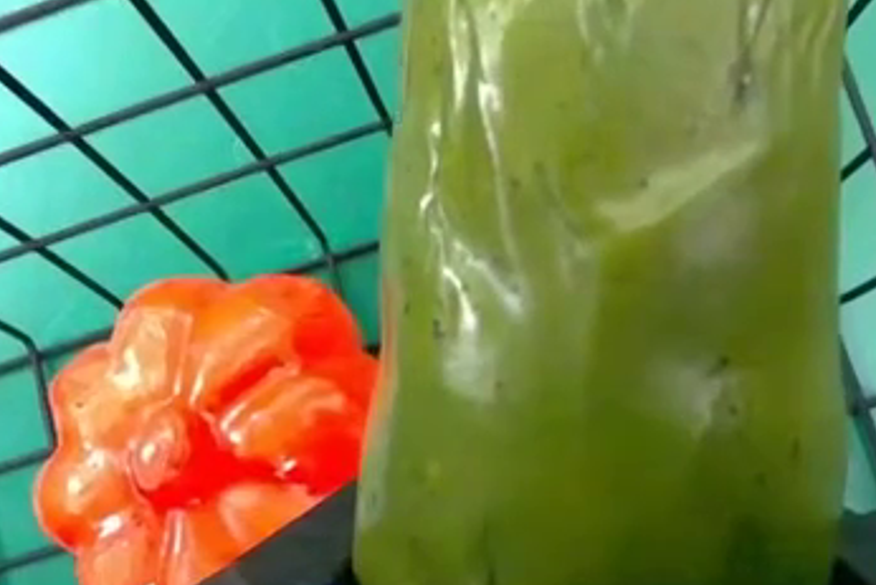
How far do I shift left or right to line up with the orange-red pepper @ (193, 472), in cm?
left by 6.5 cm

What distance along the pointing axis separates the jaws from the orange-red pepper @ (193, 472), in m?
0.037 m

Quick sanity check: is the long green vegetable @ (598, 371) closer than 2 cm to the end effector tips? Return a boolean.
false

